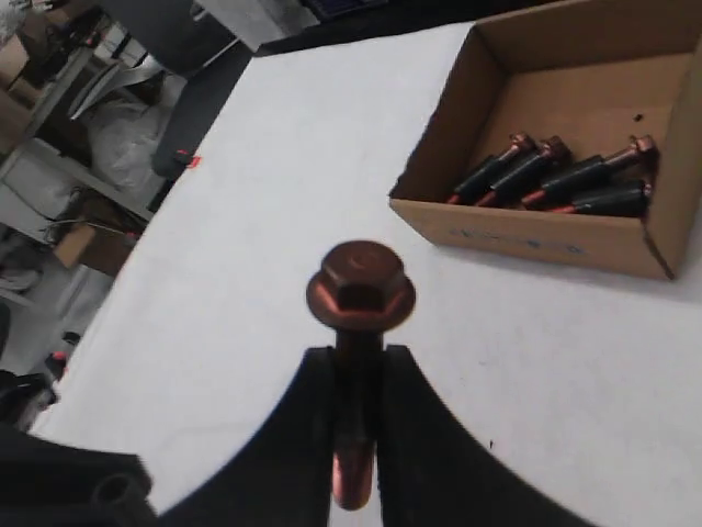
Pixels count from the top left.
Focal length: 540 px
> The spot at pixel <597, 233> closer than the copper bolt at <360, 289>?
no
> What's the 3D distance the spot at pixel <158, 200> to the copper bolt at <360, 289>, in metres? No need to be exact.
2.55 m
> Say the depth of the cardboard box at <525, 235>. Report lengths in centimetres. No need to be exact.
28 cm
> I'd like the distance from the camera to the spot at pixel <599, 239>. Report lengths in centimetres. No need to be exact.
24 cm
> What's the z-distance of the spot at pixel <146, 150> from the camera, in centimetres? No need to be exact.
234 cm
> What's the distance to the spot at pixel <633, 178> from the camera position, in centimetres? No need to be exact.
29 cm
